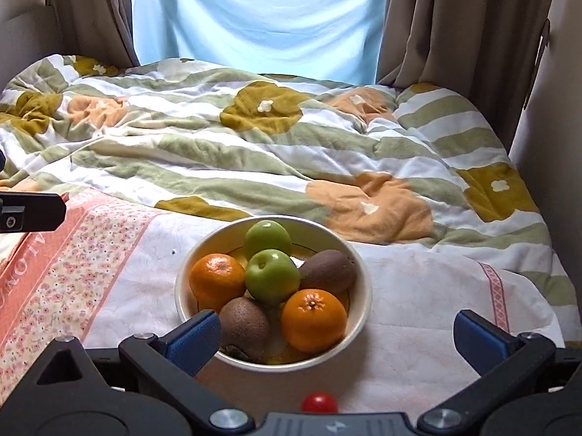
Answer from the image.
Operator: Figure out whether the small orange at <314, 318> or the bowl at <311, 238> is nearer the camera. Format: JSON
Robot: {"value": "small orange"}
Operator: From this photo, how wide is the small orange at <314, 318>? [cm] Format: JSON
Robot: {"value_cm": 6.1}
Operator: what's the real distance the bowl at <311, 238> to the red tomato at <319, 401>
[cm] Format: JSON
Robot: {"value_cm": 20.0}
Operator: How far is the red tomato at <319, 401> from me, looking through this camera? [cm] Format: JSON
Robot: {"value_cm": 28.3}
